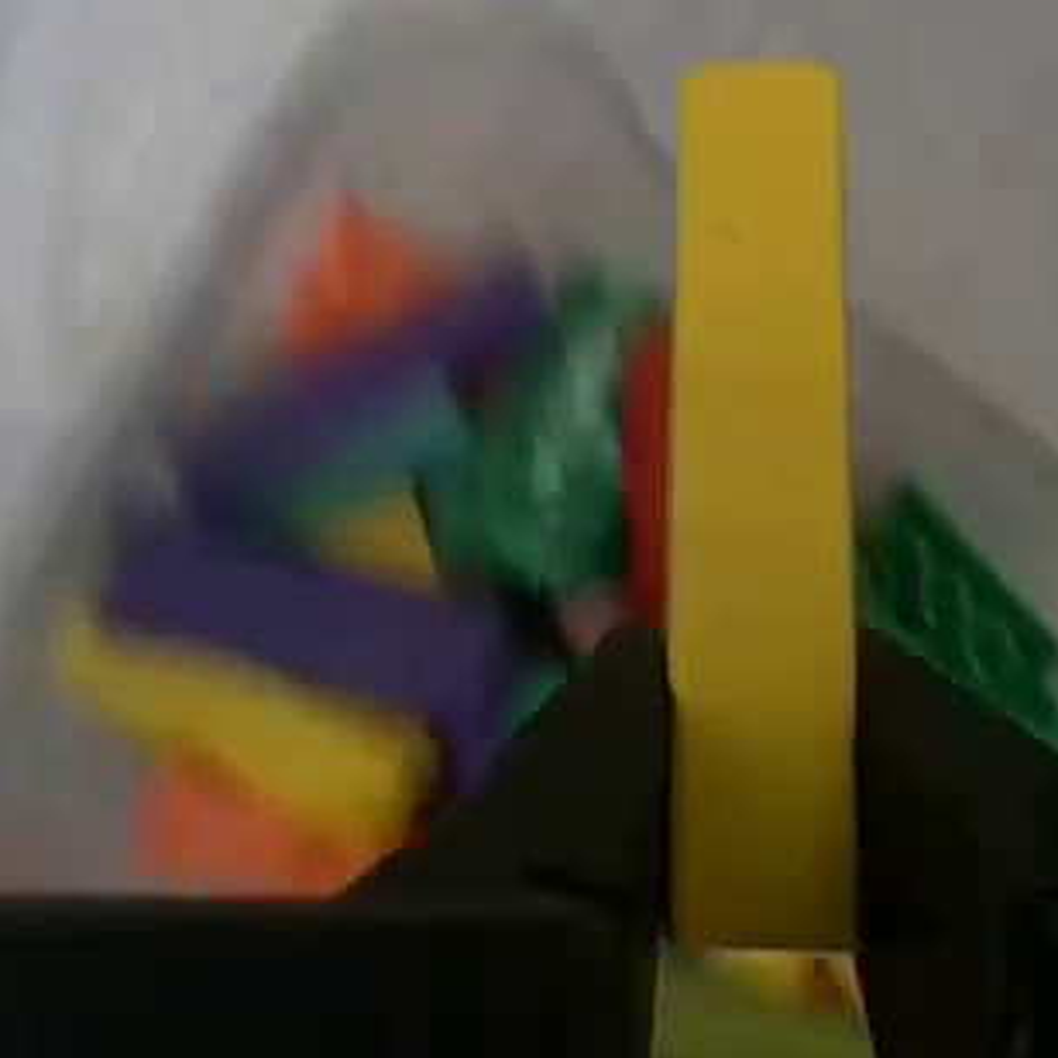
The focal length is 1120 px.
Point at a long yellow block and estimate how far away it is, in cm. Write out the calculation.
Pixel: (757, 358)
Edge pixels: (762, 63), (762, 946)
Apparent span = 946 - 63 = 883 px
True span ≈ 7.3 cm
Distance from the camera = focal length · true span / apparent span = 1120 · 7.3 / 883 = 9.3 cm
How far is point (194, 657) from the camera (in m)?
0.207
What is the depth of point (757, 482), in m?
0.087
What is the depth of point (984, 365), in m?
0.327
